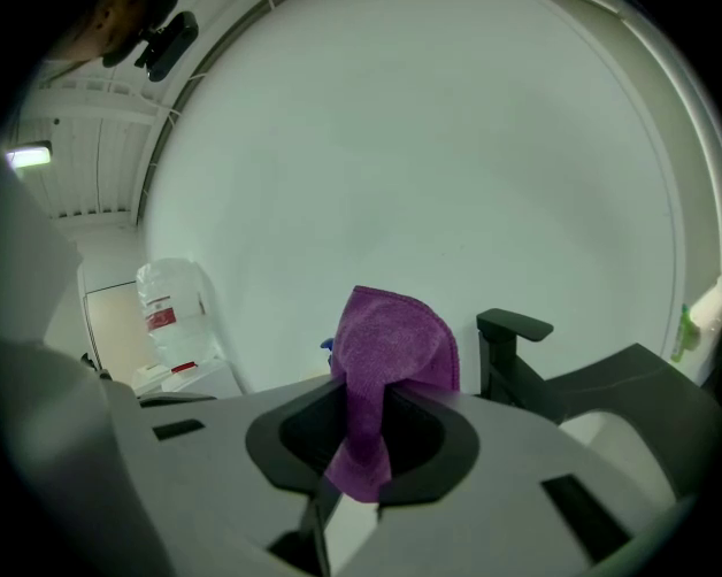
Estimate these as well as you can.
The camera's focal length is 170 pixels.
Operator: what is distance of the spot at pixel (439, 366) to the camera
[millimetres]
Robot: 99 millimetres
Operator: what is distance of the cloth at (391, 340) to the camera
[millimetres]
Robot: 95 millimetres
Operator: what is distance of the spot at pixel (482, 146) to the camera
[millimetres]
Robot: 195 millimetres
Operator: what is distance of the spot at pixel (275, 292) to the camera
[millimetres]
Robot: 410 millimetres
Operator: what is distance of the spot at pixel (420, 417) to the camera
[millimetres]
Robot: 62 millimetres
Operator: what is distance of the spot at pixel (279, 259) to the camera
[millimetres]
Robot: 384 millimetres
